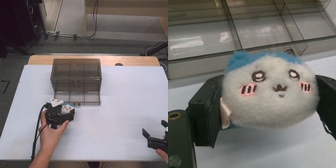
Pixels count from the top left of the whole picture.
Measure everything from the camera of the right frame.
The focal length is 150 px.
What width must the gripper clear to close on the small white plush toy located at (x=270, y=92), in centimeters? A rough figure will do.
5

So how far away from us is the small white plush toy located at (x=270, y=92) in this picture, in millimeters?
73

